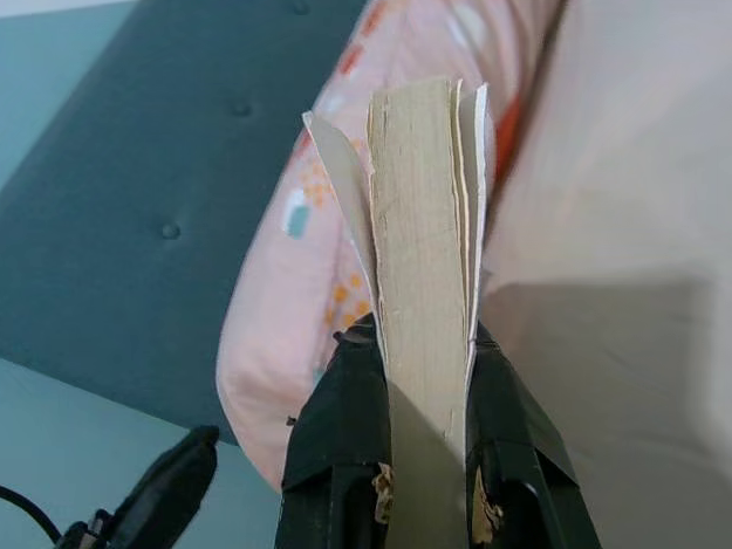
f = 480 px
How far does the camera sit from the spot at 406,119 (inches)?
3.8 inches.
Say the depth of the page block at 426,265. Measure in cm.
9.0 centimeters.
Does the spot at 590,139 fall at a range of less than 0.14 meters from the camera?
Nope.
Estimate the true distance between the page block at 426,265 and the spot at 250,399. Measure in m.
0.294 meters.
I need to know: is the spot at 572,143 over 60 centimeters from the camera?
Nope.
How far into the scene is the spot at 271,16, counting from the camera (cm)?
80.4 centimeters.
